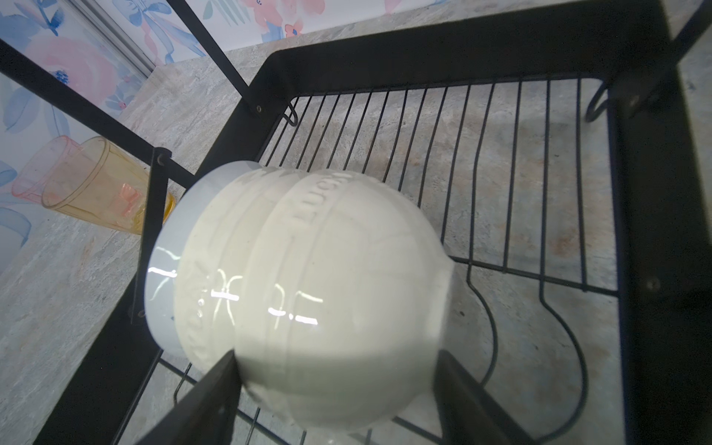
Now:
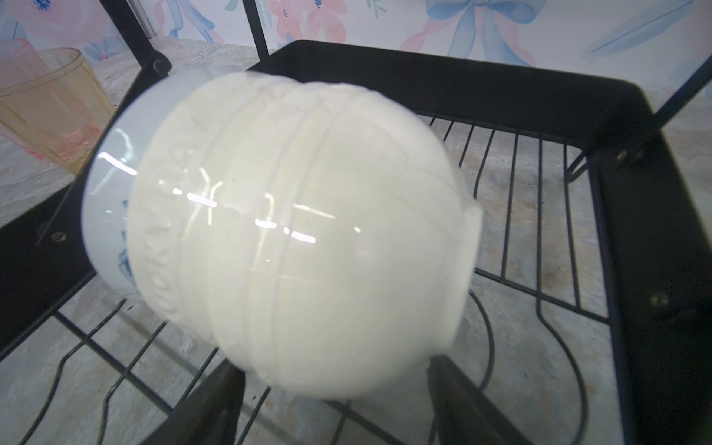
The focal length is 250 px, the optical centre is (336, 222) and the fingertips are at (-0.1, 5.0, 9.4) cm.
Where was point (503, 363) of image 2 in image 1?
[513, 339]
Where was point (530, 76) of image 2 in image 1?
[523, 19]
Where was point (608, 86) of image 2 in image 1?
[619, 7]
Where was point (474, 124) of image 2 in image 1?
[470, 84]
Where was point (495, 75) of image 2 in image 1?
[483, 29]
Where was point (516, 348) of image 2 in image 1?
[527, 323]
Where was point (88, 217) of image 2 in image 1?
[151, 317]
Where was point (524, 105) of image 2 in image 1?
[523, 51]
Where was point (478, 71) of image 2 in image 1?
[463, 30]
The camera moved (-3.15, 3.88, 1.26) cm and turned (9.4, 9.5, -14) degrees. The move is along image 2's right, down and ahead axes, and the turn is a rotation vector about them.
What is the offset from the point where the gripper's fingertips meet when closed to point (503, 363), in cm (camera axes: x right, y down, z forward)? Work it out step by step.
Same point in image 1: (513, 339)
Lens distortion: small
Corrected for the turn = (513, 339) rotated by (-9.4, -9.5, 14) degrees = (434, 416)
Shift in x = 434 - 503 = -69 px
Pixels from centre = 434 - 336 = 98 px
Depth = (focal length × move right - pixels from centre × move ahead) / shift = (250 × (-3.15) - 98 × 1.26) / (-69) = (-787.5 - 123.48) / (-69) = -910.98 / (-69) = 13.2 cm
Right of the camera ≈ 8.8 cm
Down from the camera ≈ 7.0 cm
Offset = (right, down, depth) - fingertips = (8.8, 7.0, 13.2) - (-0.1, 5.0, 9.4) = (8.9, 2.0, 3.8) cm
Between the fingers? no
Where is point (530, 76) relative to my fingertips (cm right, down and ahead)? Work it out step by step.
Same point in image 1: (523, 19)
Lens distortion: small
Corrected for the turn = (523, 19) rotated by (-9.4, -9.5, 14) degrees = (482, 131)
Shift in y = 131 - 76 = 55 px
Pixels from centre = 131 - 222 = -91 px
Depth = (focal length × move down - pixels from centre × move ahead) / shift = (250 × 3.88 - (-91) × 1.26) / 55 = (970 - (-114.66)) / 55 = 1084.66 / 55 = 19.7 cm
Right of the camera ≈ 15.4 cm
Down from the camera ≈ -10.9 cm
Offset = (right, down, depth) - fingertips = (15.4, -10.9, 19.7) - (-0.1, 5.0, 9.4) = (15.5, -15.9, 10.3) cm
Between the fingers? no
